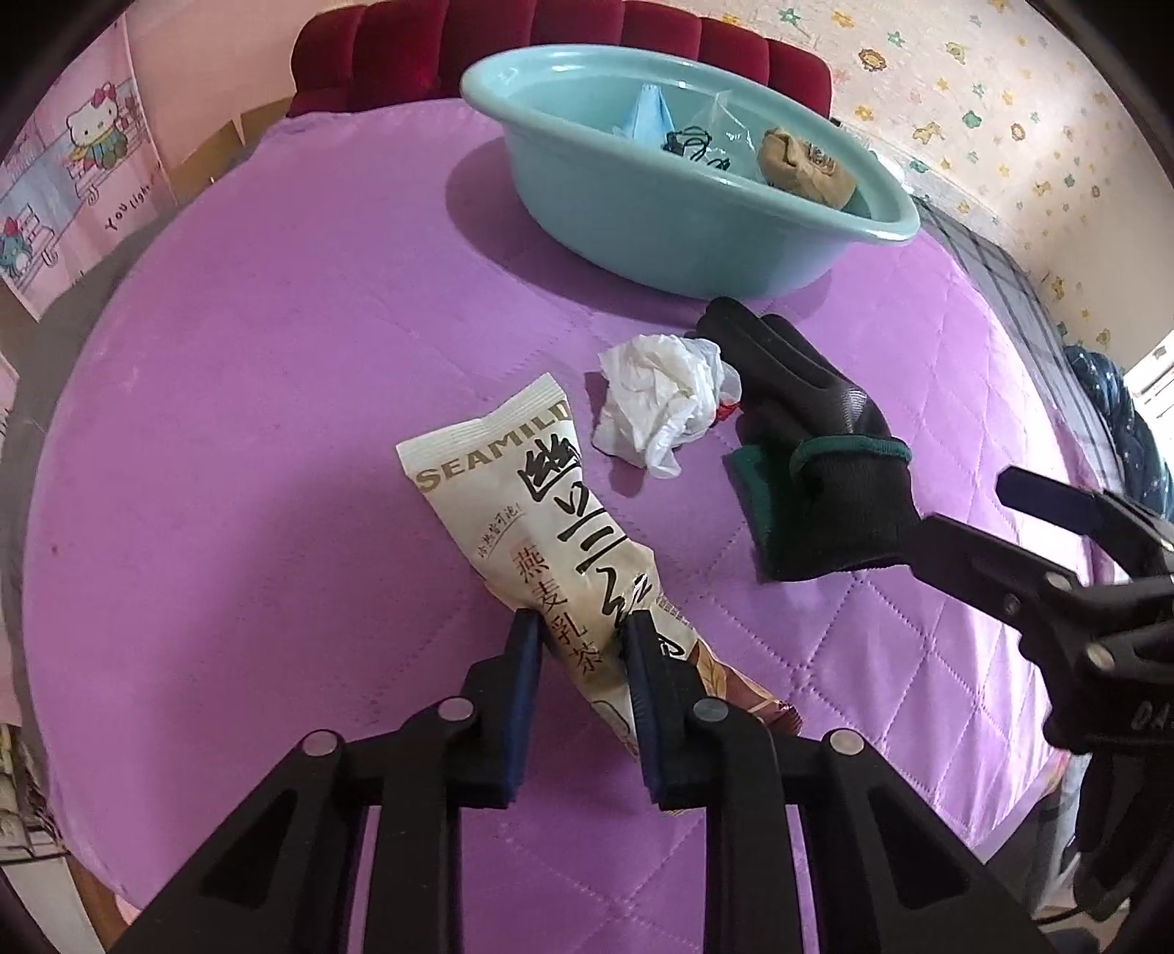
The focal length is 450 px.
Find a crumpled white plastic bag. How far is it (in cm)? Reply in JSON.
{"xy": [660, 395], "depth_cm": 15.5}
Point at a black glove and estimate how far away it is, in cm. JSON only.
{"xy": [814, 439], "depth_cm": 14.7}
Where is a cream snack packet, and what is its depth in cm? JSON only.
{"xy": [513, 507], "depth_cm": 12.0}
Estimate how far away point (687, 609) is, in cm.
16.2
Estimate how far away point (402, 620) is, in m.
0.146
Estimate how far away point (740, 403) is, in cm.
19.5
